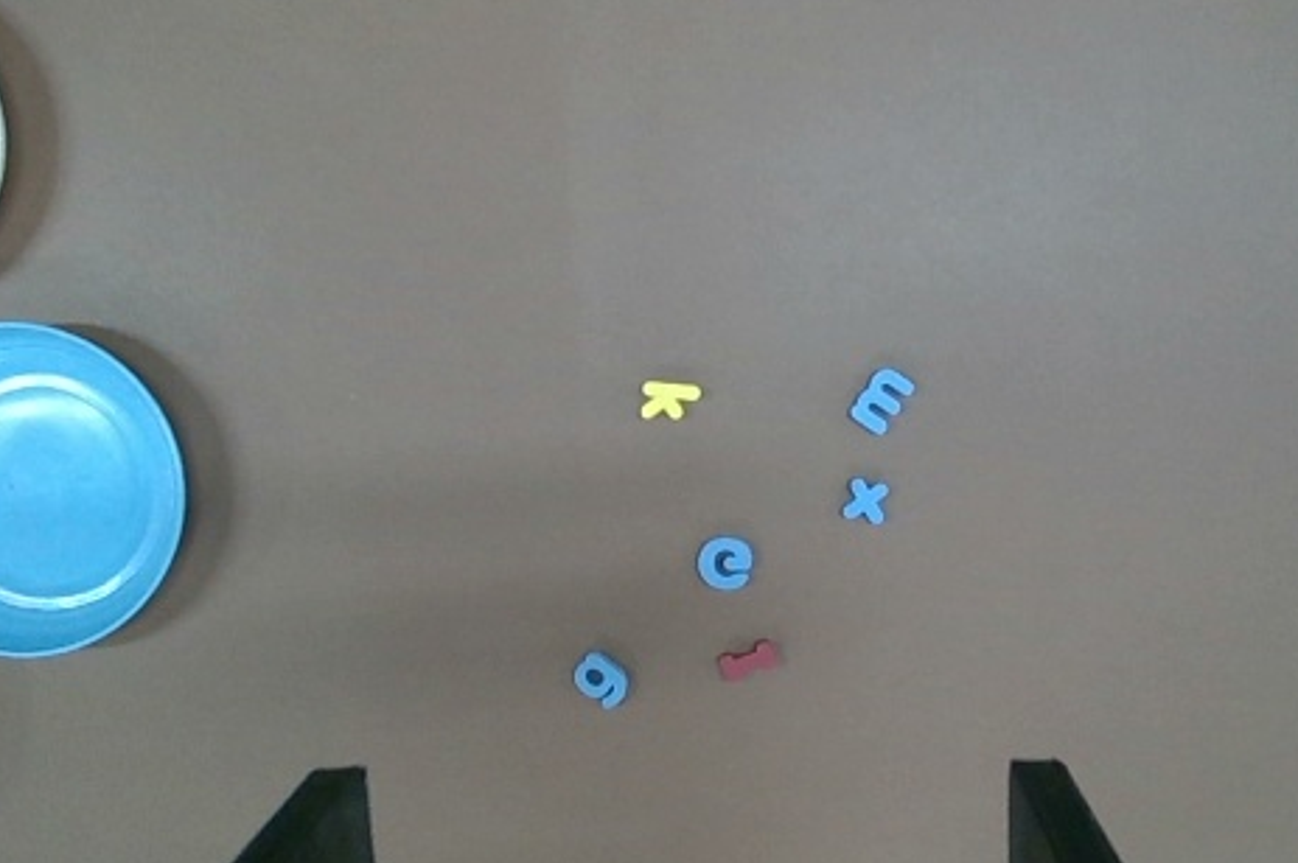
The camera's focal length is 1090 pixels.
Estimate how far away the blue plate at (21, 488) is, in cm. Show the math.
True span ≈ 19.7 cm
Edges: (21, 326), (21, 657)
Apparent span = 657 - 326 = 331 px
Depth = focal length × true span / apparent span = 1090 × 19.7 / 331 = 64.9 cm
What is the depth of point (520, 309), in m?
0.64
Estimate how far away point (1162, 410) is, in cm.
64.2
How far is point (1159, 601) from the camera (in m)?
0.65
